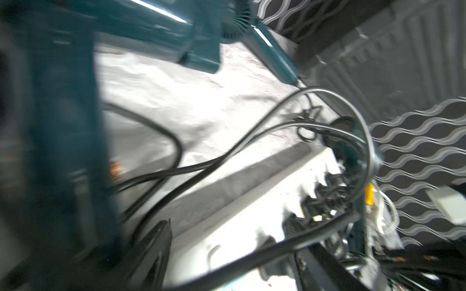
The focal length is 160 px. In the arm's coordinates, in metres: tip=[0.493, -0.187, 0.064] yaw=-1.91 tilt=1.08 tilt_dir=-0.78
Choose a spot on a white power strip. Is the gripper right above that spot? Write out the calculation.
White power strip: pixel (227, 235)
Spot straight below the gripper: (190, 227)
Gap right in the picture ~ 0.026 m
Gap up in the picture ~ -0.006 m
Picture right, in the arm's axes = (cos(yaw), sin(yaw)) = (cos(-1.91), sin(-1.91)) = (-0.333, -0.943)
Picture up, in the arm's axes = (-sin(yaw), cos(yaw)) = (0.943, -0.333)
Move = gap right * picture right + gap up * picture up = 0.026 * (-0.333, -0.943) + (-0.006) * (0.943, -0.333) = (-0.014, -0.023) m
Goal = tip + move = (0.493, -0.187) + (-0.014, -0.023) = (0.479, -0.210) m
Length of the move = sqrt((-0.014)**2 + (-0.023)**2) = 0.027 m
Lined up (within 0.02 m)? 0.027 >= 0.02, so no
